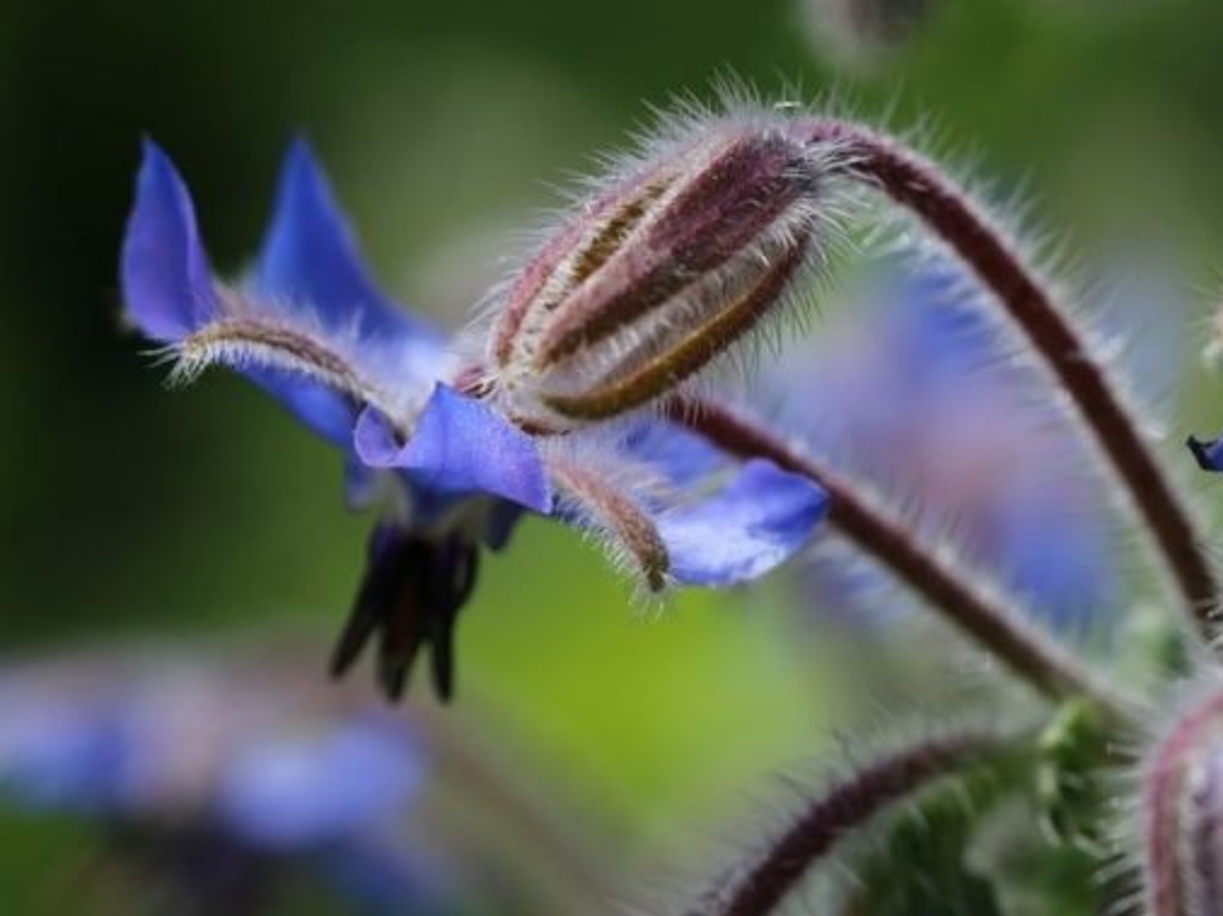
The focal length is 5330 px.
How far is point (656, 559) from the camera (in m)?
0.158
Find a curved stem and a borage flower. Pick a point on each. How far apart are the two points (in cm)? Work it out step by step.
Curved stem: at (1047, 346), depth ≈ 17.3 cm
Borage flower: at (523, 383), depth ≈ 16.0 cm
Offset in the image plane ≈ 1.6 cm
Depth offset = 17.3 − 16.0 = 1.3 cm
Total distance = √(offset in the image plane² + depth offset²) = √(1.6² + 1.3²) = 2.1 cm
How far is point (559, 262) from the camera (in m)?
0.162
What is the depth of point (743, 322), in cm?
16.4
